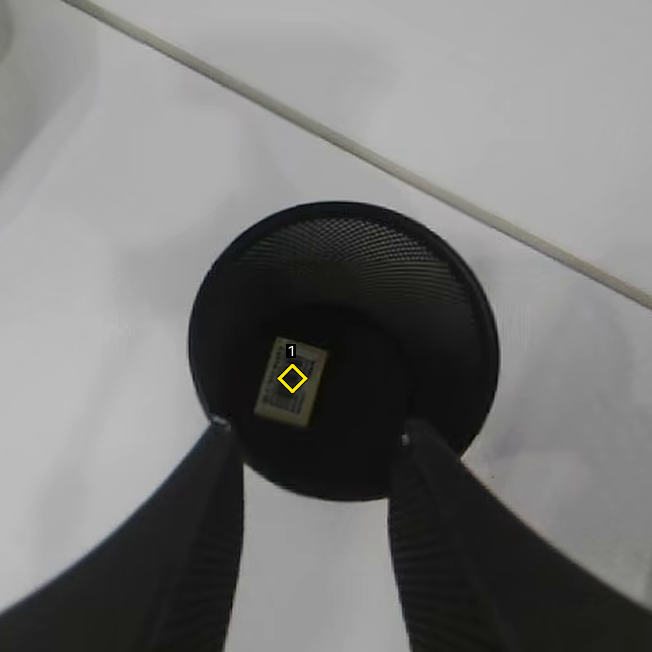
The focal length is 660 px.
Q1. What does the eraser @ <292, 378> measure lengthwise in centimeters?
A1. 3.2 centimetres

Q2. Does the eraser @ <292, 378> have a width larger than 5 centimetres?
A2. No

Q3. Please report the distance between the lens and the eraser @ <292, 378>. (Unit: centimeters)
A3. 26.4 centimetres

